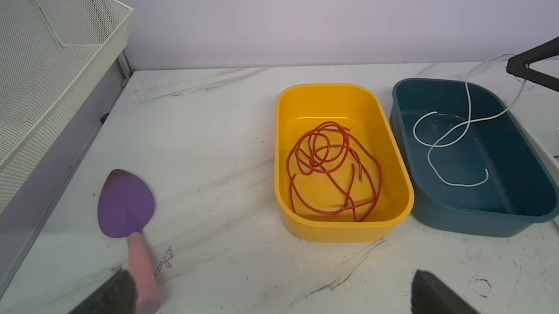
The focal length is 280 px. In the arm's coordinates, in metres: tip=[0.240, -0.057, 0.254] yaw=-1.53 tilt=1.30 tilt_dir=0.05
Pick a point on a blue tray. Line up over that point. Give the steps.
Blue tray: pixel (486, 225)
Going straight down, the gripper lands: below the image
Gap right in the image ≈ 0.241 m
Gap up in the image ≈ 0.130 m
Image right, in the arm's axes = (cos(yaw), sin(yaw)) = (cos(-1.53), sin(-1.53)) = (0.041, -0.999)
Image up, in the arm's axes = (-sin(yaw), cos(yaw)) = (0.999, 0.041)
Move = gap right * image right + gap up * image up = 0.241 * (0.041, -0.999) + 0.130 * (0.999, 0.041) = (0.140, -0.235) m
Target = tip + move = (0.240, -0.057) + (0.140, -0.235) = (0.380, -0.292) m
Length of the move = sqrt(0.140^2 + (-0.235)^2) = 0.274 m
Lined up before the move (within 0.02 m)? 0.274 >= 0.02, so no
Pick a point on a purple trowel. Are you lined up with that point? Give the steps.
Purple trowel: pixel (124, 203)
Going straight down, the gripper lands: below the image
Gap right in the image ≈ -0.214 m
Gap up in the image ≈ 0.190 m
Image right, in the arm's axes = (cos(yaw), sin(yaw)) = (cos(-1.53), sin(-1.53)) = (0.041, -0.999)
Image up, in the arm's axes = (-sin(yaw), cos(yaw)) = (0.999, 0.041)
Move = gap right * image right + gap up * image up = -0.214 * (0.041, -0.999) + 0.190 * (0.999, 0.041) = (0.181, 0.222) m
Target = tip + move = (0.240, -0.057) + (0.181, 0.222) = (0.421, 0.165) m
Length of the move = sqrt(0.181^2 + 0.222^2) = 0.286 m
Lined up (within 0.02 m)? 0.286 >= 0.02, so no
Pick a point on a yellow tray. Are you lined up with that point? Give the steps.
Yellow tray: pixel (341, 86)
Going straight down, the gripper lands: below the image
Gap right in the image ≈ 0.110 m
Gap up in the image ≈ 0.356 m
Image right, in the arm's axes = (cos(yaw), sin(yaw)) = (cos(-1.53), sin(-1.53)) = (0.041, -0.999)
Image up, in the arm's axes = (-sin(yaw), cos(yaw)) = (0.999, 0.041)
Move = gap right * image right + gap up * image up = 0.110 * (0.041, -0.999) + 0.356 * (0.999, 0.041) = (0.360, -0.095) m
Target = tip + move = (0.240, -0.057) + (0.360, -0.095) = (0.600, -0.152) m
Length of the move = sqrt(0.360^2 + (-0.095)^2) = 0.372 m
Lined up (within 0.02 m)? 0.372 >= 0.02, so no
